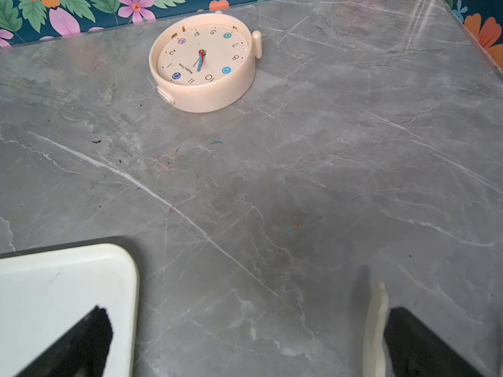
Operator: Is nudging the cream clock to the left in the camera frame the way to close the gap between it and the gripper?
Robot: no
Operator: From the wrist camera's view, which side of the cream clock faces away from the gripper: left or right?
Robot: left
